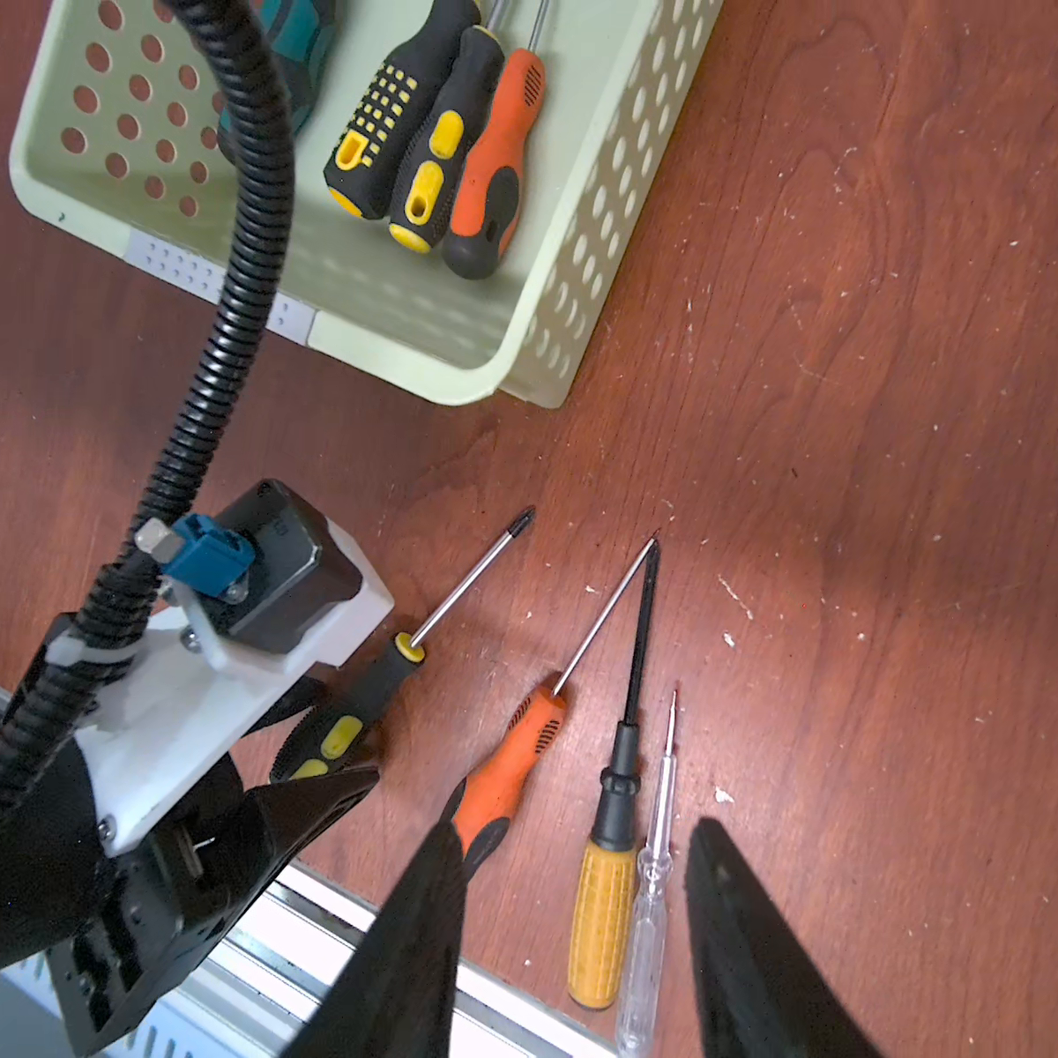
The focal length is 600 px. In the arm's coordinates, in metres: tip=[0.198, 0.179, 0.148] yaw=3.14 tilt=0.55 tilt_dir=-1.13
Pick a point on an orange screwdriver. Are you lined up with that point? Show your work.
Orange screwdriver: pixel (482, 806)
Spot straight below the gripper: (664, 660)
Error right in the picture ≈ -0.068 m
Error up in the picture ≈ -0.051 m
Picture right, in the arm's axes = (cos(yaw), sin(yaw)) = (cos(3.14), sin(3.14)) = (-1.000, 0.002)
Picture up, in the arm's axes = (-sin(yaw), cos(yaw)) = (-0.002, -1.000)
Move = error right × picture right + error up × picture up = -0.068 × (-1.000, 0.002) + (-0.051) × (-0.002, -1.000) = (0.068, 0.051) m
Goal = tip + move = (0.198, 0.179) + (0.068, 0.051) = (0.266, 0.230) m
Distance to move = √(0.068² + 0.051²) = 0.085 m
Lined up (within 0.02 m)? 0.085 ≥ 0.02, so no
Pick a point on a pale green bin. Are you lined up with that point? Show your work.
Pale green bin: pixel (606, 145)
Spot straight below the gripper: (664, 660)
Error right in the picture ≈ -0.006 m
Error up in the picture ≈ 0.147 m
Picture right, in the arm's axes = (cos(yaw), sin(yaw)) = (cos(3.14), sin(3.14)) = (-1.000, 0.002)
Picture up, in the arm's axes = (-sin(yaw), cos(yaw)) = (-0.002, -1.000)
Move = error right × picture right + error up × picture up = -0.006 × (-1.000, 0.002) + 0.147 × (-0.002, -1.000) = (0.006, -0.147) m
Goal = tip + move = (0.198, 0.179) + (0.006, -0.147) = (0.204, 0.032) m
Distance to move = √(0.006² + (-0.147)²) = 0.147 m
Lined up (within 0.02 m)? 0.147 ≥ 0.02, so no
